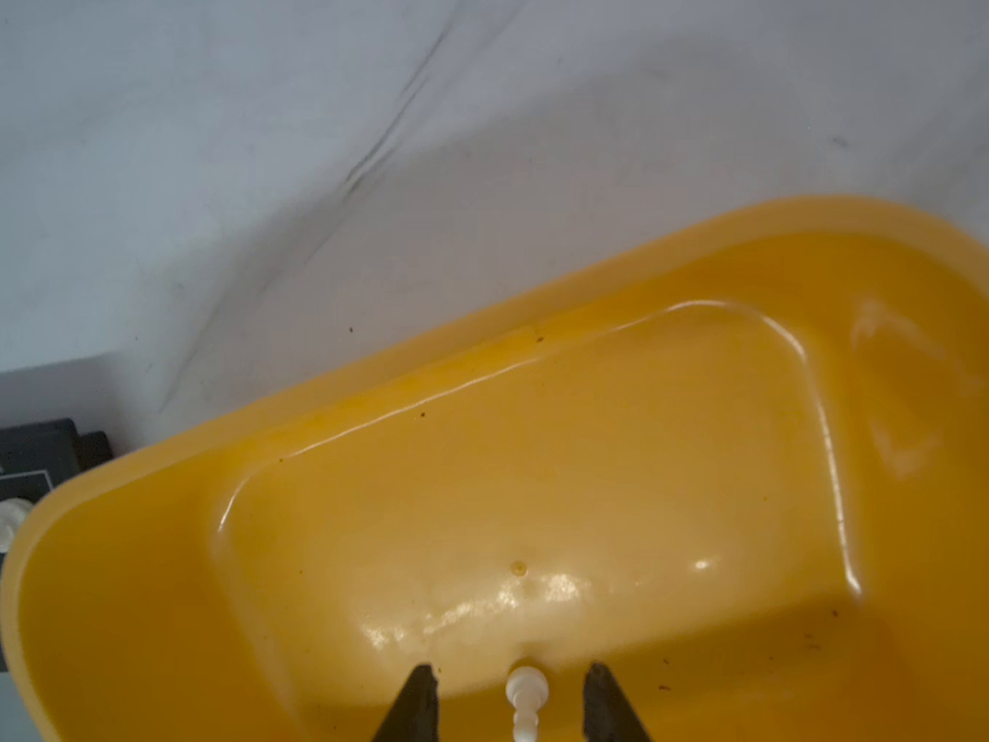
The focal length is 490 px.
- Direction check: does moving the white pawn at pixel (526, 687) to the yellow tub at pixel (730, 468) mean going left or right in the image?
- right
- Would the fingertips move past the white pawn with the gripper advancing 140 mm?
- yes
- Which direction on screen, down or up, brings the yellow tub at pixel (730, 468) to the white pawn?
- down
